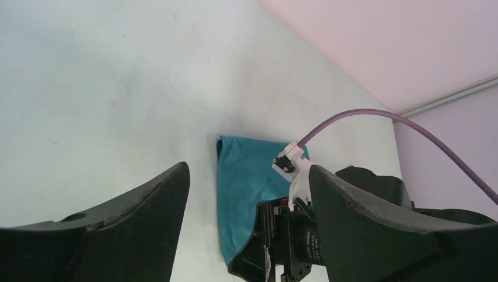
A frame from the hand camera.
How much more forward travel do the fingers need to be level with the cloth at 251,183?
That'd be 6.4 in.
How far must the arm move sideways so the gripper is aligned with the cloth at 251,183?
Maybe 0.2 in right.
